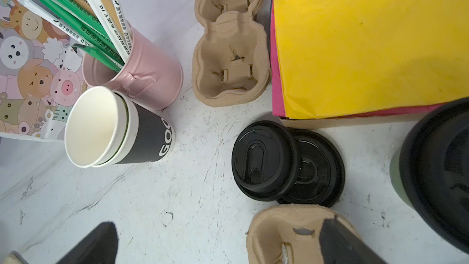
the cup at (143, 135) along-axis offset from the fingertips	17.1 centimeters
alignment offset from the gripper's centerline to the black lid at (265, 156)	right by 5.5 centimeters / down by 7.5 centimeters
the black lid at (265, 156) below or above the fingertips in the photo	above
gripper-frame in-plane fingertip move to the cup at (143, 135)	left by 9.3 centimeters / down by 6.8 centimeters
